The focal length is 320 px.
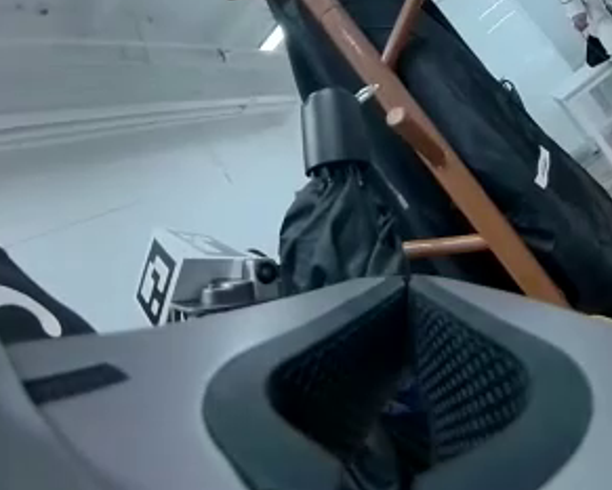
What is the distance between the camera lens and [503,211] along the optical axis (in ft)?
0.919

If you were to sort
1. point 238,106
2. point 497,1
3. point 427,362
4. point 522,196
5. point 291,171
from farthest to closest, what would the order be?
point 291,171 > point 238,106 > point 497,1 > point 522,196 > point 427,362

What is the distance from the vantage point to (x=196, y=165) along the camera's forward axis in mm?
3652

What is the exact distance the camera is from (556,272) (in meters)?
0.278

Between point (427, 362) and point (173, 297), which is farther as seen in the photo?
point (173, 297)

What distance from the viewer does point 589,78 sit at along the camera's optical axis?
151.3 cm

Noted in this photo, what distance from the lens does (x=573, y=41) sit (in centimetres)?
198.4

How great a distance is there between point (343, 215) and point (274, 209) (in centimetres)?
392.4

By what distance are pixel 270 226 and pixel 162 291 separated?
148.00 inches

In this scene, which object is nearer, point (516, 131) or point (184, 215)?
point (516, 131)

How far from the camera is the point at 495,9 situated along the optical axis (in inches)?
92.95

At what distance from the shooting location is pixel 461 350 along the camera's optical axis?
0.286 ft

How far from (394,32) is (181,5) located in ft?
12.215

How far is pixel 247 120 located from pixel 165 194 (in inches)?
60.26

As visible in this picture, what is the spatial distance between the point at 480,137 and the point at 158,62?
3.794 meters

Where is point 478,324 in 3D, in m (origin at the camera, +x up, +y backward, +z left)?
(-0.024, -0.081, -0.044)

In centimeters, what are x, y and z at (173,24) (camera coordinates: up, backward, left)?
(226.4, -307.8, 166.7)

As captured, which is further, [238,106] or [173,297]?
[238,106]

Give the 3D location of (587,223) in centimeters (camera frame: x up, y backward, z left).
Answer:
(-0.1, -25.5, -28.9)

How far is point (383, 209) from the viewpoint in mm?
194

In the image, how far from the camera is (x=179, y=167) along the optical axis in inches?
138.78

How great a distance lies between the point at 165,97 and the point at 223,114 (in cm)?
77.6

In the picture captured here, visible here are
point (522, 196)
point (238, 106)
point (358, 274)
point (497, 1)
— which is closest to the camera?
point (358, 274)
